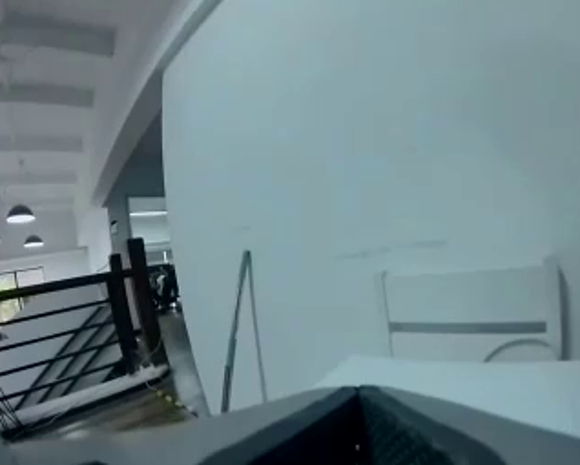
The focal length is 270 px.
Q: Compute the depth of the point at (544, 274) in camera coordinates. In cm, please. Digits only.
A: 32.9
Q: Which object has the greater depth, the point at (186, 108) or the point at (447, 294)?
A: point at (186, 108)
Q: Measure the straight-line distance from the point at (447, 294) to the point at (188, 281). In cm, please. Digits only.
A: 119.1
